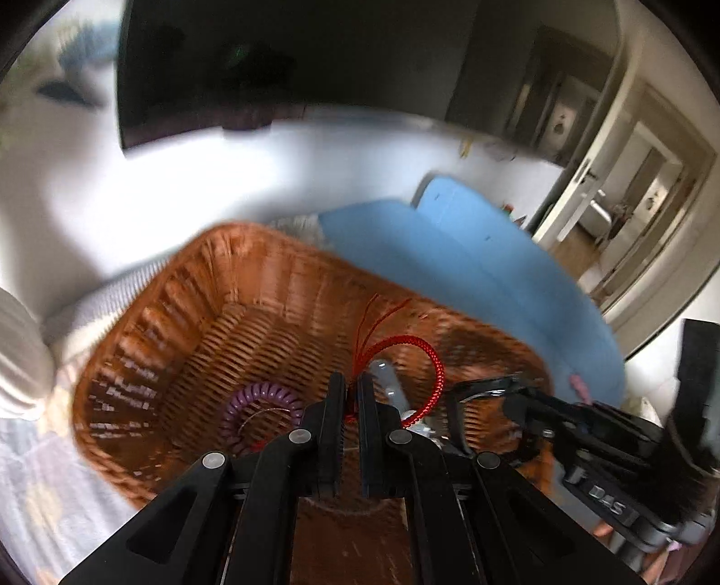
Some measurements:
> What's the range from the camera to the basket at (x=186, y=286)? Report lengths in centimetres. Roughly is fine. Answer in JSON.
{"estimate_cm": 17}
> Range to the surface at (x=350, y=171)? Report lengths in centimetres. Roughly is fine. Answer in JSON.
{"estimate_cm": 32}
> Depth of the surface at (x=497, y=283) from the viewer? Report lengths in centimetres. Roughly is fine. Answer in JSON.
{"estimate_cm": 36}
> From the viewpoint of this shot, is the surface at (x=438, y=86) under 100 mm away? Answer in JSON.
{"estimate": false}
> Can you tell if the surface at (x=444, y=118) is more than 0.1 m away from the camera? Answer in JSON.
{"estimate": true}
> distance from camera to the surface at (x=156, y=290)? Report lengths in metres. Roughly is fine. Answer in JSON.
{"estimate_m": 0.14}
